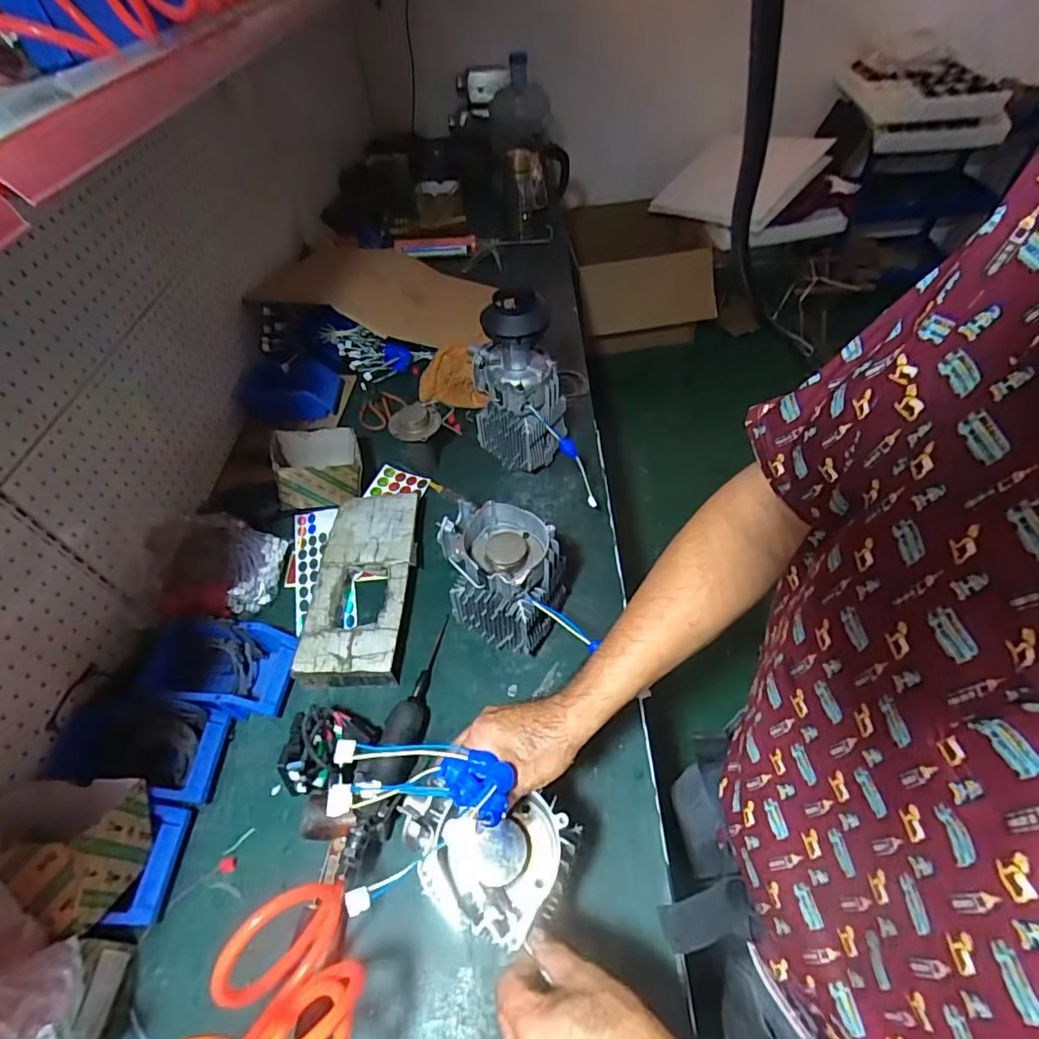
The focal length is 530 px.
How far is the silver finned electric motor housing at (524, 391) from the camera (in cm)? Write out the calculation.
Opposite edges: (511, 289), (526, 472)
Physical span ≈ 32.3 cm
Span in the image = √((526 - 511)² + (472 - 289)²) = 184 px
Distance from the camera = focal length × physical span / span in the image = 530 × 32.3 / 184 = 93.0 cm
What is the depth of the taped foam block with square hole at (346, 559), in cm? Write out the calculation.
Opposite edges: (375, 496), (343, 685)
Physical span ≈ 30.5 cm
Span in the image = √((375 - 343)² + (685 - 496)²) = 192 px
Distance from the camera = focal length × physical span / span in the image = 530 × 30.5 / 192 = 84.2 cm
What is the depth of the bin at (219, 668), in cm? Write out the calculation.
Opposite edges: (143, 669), (291, 669)
Physical span ≈ 20.8 cm
Span in the image = 291 - 143 = 148 px
Distance from the camera = focal length × physical span / span in the image = 530 × 20.8 / 148 = 74.5 cm
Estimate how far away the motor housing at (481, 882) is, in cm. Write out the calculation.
Opposite edges: (402, 831), (582, 831)
Physical span ≈ 15.8 cm
Span in the image = 582 - 402 = 180 px
Distance from the camera = focal length × physical span / span in the image = 530 × 15.8 / 180 = 46.5 cm
